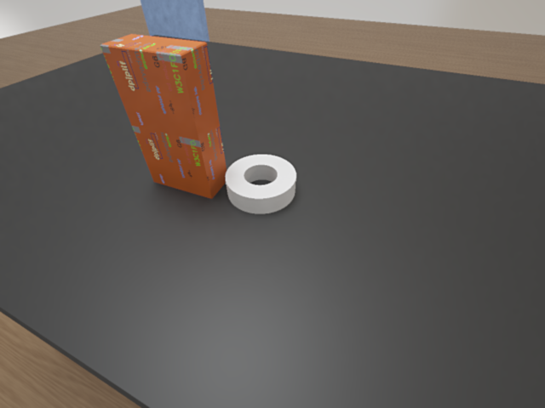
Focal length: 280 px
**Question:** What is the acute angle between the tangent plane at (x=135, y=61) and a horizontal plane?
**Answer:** 90 degrees.

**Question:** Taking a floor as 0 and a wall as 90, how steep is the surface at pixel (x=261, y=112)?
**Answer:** 0 degrees.

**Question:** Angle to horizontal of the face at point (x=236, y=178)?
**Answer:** 0 degrees.

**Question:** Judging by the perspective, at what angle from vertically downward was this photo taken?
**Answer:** 46 degrees.

